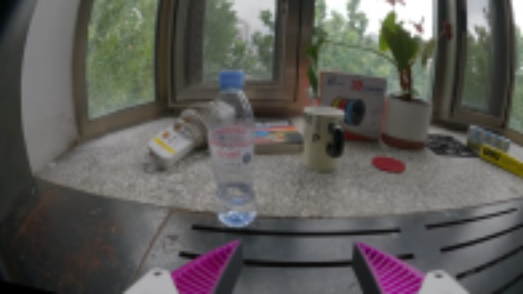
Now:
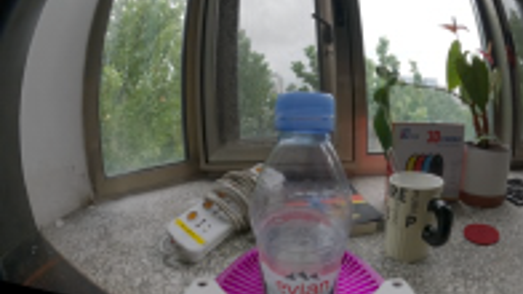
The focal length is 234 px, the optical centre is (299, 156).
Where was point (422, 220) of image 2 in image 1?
[325, 138]
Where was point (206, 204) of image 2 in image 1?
[176, 126]
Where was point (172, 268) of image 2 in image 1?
[150, 173]
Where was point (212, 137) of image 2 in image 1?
[179, 80]
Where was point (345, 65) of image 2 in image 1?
[295, 23]
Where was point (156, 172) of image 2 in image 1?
[130, 112]
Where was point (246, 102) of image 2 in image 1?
[209, 50]
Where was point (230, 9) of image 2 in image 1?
out of view
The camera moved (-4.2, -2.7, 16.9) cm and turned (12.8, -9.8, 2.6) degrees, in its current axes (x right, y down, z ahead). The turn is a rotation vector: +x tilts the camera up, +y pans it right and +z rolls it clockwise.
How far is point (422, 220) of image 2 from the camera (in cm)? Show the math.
Match in image 1: (325, 138)
Lens distortion: too large to triangulate
Depth ~ 29.2 cm
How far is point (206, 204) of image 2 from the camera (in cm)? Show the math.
Match in image 1: (176, 126)
Lens distortion: too large to triangulate
Depth ~ 41.0 cm
